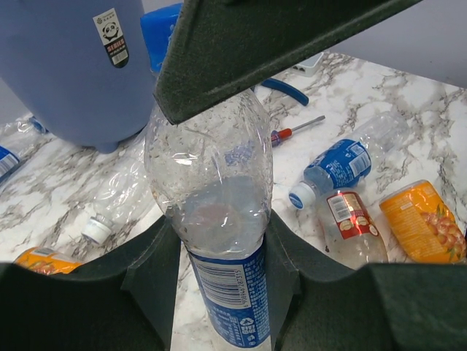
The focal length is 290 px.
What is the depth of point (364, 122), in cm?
50.2
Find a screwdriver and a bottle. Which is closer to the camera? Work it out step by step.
Screwdriver: pixel (278, 137), depth ≈ 46.1 cm
Bottle: pixel (347, 161), depth ≈ 37.1 cm
Depths: 37.1 < 46.1
Closer to the camera: bottle
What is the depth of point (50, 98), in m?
0.370
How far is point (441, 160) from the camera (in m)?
0.444
